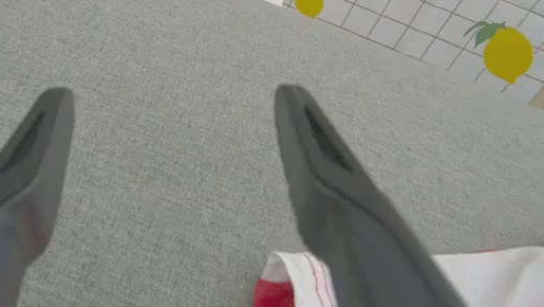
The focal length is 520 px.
Work out how far the spot at (x=132, y=165) is from the spot at (x=377, y=257). I need it in millimetres. Reply in plain English.
I get 173 mm.
Ranking the spot at (x=317, y=145) and the spot at (x=132, y=165) by distance from the camera, which comes out farther? Reply in plain English.
The spot at (x=132, y=165) is more distant.
What is the direct line distance between the spot at (x=256, y=19) and the spot at (x=479, y=211), in millimetres? Reply in plain English.
Around 186 mm.
Taking depth into account, what's the distance between the spot at (x=237, y=77) and the spot at (x=198, y=298), in millimetres? Reply in plain English.
Somewhere around 143 mm.
depth of the spot at (x=479, y=211)
I need it in millimetres. Reply in plain English.
Somewhere near 307 mm.
distance from camera to the spot at (x=377, y=257), in millimetres? Reply in plain English.
77 mm, roughly.
How much further away from here is the spot at (x=237, y=77) than the spot at (x=198, y=298), in millimetres? Reply in plain English.
That's about 103 mm.
Looking at this photo, what's the depth of the spot at (x=256, y=19), in millimetres? Reply in plain English.
Roughly 377 mm.
